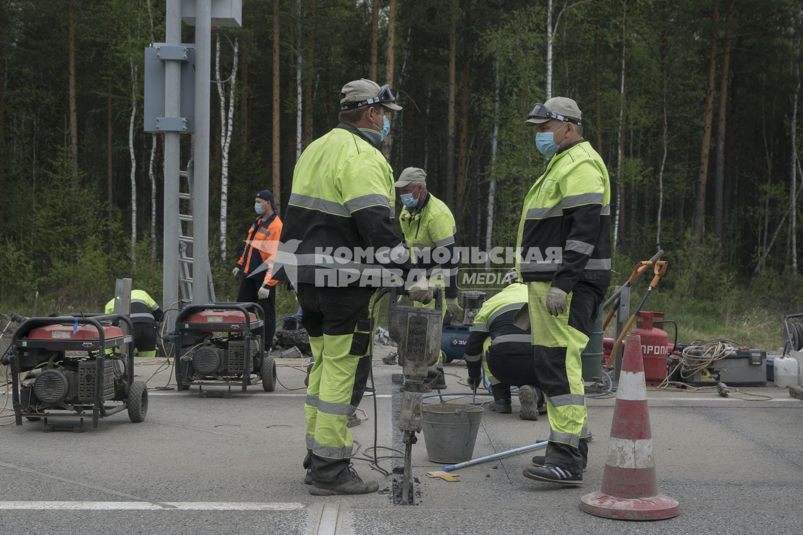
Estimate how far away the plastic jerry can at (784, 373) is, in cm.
832.0
